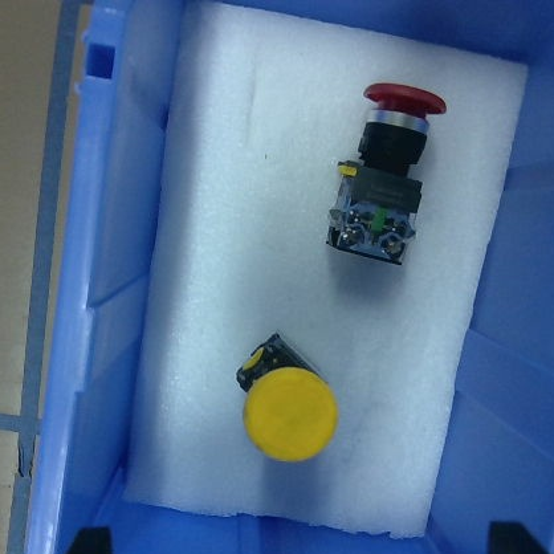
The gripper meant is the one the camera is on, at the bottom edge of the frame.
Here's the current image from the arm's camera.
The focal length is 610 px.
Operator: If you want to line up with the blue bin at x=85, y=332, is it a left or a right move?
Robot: left
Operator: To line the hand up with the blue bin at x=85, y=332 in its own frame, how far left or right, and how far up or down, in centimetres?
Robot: 6.9 cm left, then 4.7 cm up
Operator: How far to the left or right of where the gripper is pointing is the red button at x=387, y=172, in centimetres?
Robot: 5.0 cm right
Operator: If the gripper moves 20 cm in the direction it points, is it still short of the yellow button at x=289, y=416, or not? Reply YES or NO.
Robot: NO
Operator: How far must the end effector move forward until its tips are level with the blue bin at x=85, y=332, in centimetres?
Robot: around 5.8 cm
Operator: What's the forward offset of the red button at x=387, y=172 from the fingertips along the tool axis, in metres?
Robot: around 0.133 m
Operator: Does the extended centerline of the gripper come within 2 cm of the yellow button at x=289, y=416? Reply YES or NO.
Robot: YES
